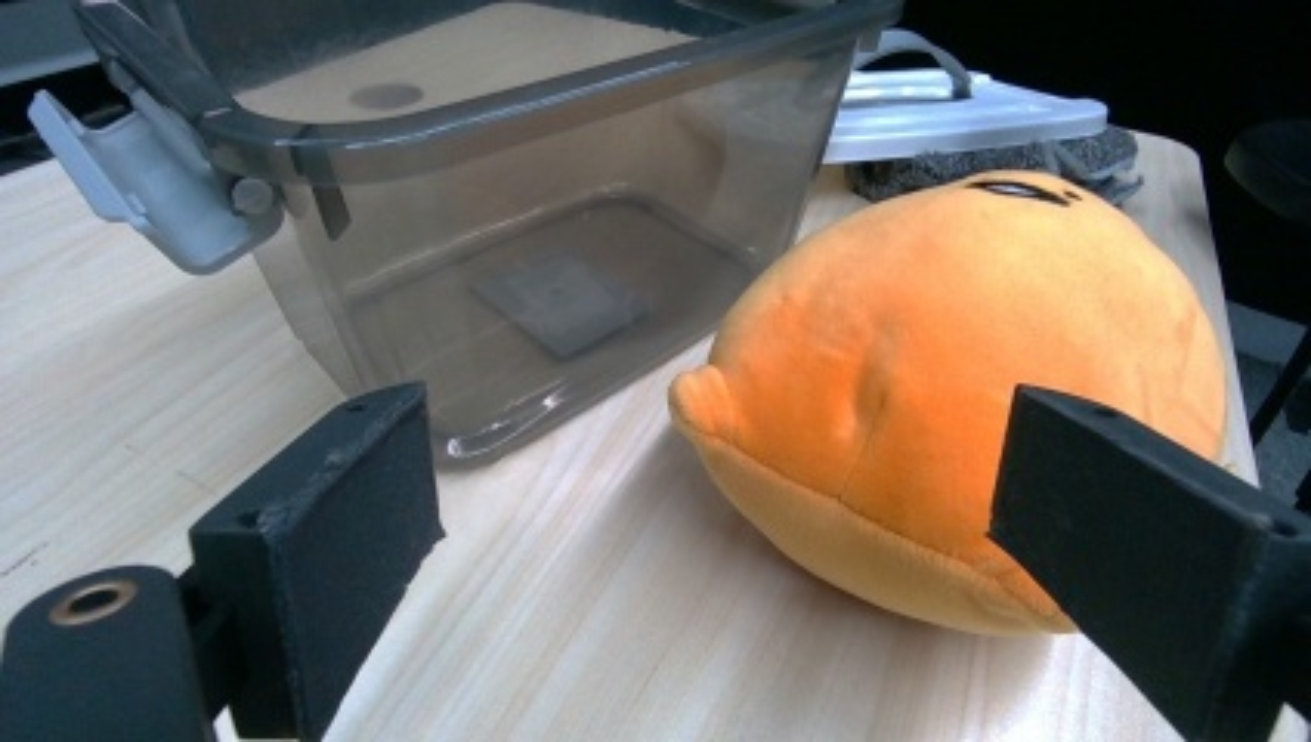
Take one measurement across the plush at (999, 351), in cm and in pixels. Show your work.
Physical span ~ 12.3 cm
Edges: (813, 573), (1118, 211)
Span in pixels = sqrt((1118 - 813)**2 + (573 - 211)**2) = 473 px
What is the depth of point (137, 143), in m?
0.184
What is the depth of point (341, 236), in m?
0.148
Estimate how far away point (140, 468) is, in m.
0.229
